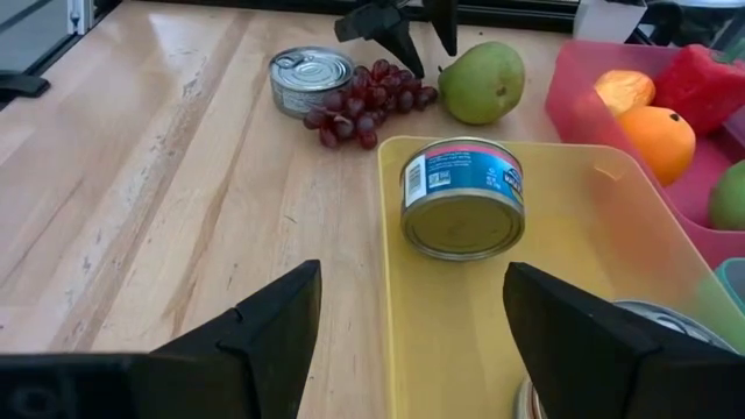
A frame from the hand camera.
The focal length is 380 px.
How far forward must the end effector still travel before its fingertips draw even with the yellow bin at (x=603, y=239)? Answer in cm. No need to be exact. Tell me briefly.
17 centimeters forward.
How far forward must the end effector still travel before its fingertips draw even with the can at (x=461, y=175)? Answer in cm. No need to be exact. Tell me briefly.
12 centimeters forward.
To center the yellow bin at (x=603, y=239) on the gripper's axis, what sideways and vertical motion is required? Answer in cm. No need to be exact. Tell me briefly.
Move 17 centimeters right and 7 centimeters down.
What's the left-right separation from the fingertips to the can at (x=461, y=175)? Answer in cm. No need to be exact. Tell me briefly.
4 centimeters right.
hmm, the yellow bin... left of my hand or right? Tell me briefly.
Right.
